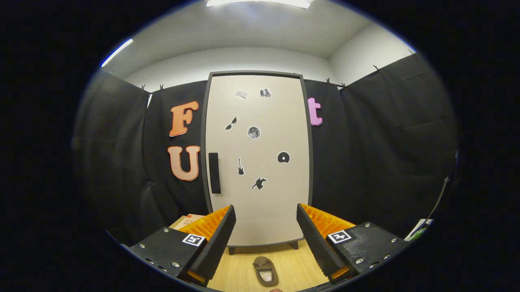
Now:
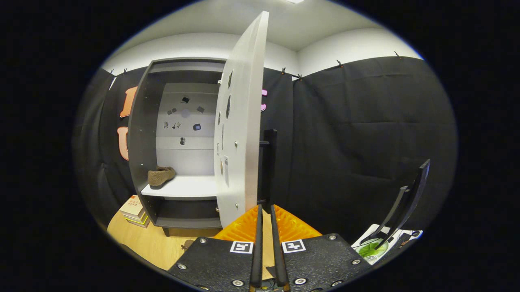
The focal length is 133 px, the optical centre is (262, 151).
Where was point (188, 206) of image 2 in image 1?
hidden
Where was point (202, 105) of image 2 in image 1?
hidden
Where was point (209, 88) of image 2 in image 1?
hidden
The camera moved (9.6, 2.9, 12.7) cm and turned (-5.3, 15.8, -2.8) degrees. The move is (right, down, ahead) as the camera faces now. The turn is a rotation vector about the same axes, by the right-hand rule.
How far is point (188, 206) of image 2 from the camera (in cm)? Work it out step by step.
In image 1: hidden, so can't triangulate
Depth by eye ≈ 56.4 cm
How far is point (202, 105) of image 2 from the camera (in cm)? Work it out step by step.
In image 1: hidden, so can't triangulate
Depth by eye ≈ 64.1 cm
